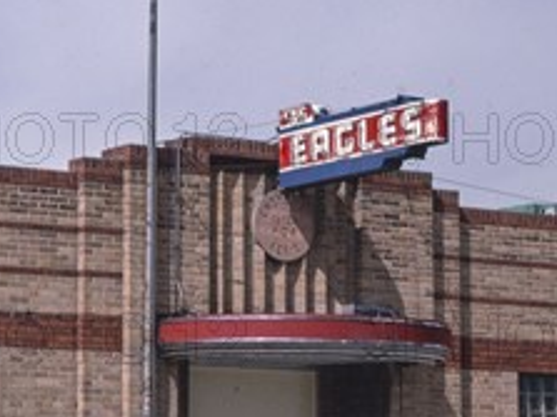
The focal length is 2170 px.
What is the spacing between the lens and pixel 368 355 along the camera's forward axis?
24.8m

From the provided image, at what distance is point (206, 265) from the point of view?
991 inches

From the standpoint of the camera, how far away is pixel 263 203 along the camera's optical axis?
84.2ft

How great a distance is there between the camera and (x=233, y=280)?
25.4 meters

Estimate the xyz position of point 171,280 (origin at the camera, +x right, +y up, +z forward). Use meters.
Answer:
(-1.24, -0.84, 25.00)

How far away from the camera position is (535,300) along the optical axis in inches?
1111

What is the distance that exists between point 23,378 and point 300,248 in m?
3.80

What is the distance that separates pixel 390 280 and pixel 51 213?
180 inches

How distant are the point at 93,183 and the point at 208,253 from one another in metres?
1.61

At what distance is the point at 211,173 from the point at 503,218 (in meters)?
4.57

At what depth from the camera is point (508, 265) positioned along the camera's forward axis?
28.0 m

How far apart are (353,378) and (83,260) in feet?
13.9

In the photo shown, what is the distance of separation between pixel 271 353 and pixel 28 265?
2908 millimetres

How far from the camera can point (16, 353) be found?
24.1 metres

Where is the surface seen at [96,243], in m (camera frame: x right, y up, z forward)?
(-2.08, -0.40, 24.67)

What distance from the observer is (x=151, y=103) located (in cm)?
2470

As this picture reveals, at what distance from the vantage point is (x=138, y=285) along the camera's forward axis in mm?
24759

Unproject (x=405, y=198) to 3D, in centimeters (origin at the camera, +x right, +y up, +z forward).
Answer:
(157, 12, 2691)
